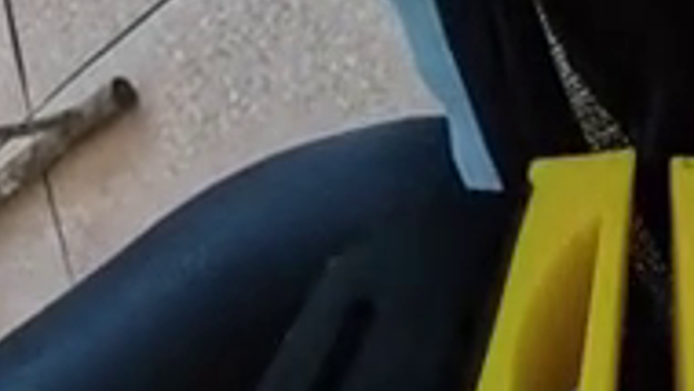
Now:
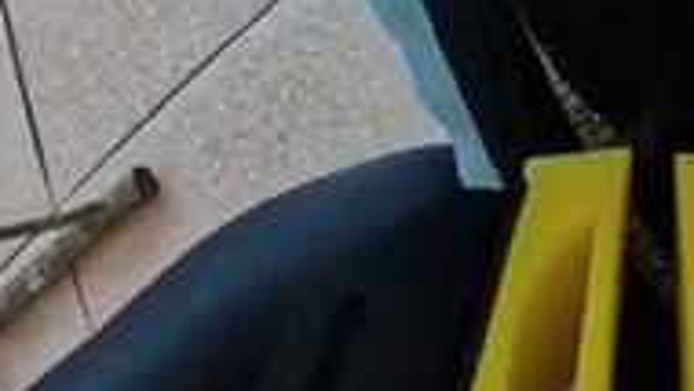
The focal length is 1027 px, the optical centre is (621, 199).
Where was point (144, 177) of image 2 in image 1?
[123, 89]
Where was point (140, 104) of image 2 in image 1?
[123, 14]
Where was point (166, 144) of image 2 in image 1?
[146, 57]
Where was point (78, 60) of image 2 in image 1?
out of view
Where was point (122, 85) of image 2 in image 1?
out of view
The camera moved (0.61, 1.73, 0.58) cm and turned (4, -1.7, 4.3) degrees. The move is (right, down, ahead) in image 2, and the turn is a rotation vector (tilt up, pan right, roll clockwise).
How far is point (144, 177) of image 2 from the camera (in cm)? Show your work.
In image 1: (123, 89)
Lens distortion: too large to triangulate
Depth by eye: about 113.6 cm
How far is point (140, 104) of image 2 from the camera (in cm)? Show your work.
In image 1: (123, 14)
Lens distortion: too large to triangulate
Depth by eye: about 117.0 cm
